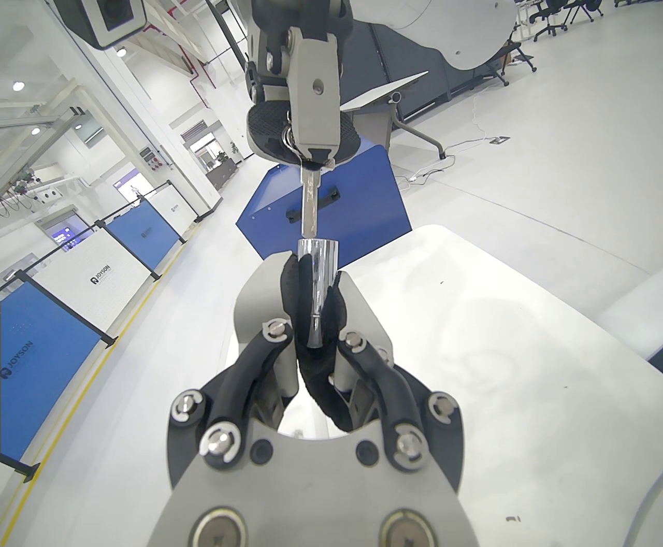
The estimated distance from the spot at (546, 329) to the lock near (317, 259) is 0.365 m.
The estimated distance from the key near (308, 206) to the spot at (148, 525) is 1.587 m.
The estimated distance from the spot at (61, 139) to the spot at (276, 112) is 7.250 m.
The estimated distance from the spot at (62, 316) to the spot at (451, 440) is 3.785 m.
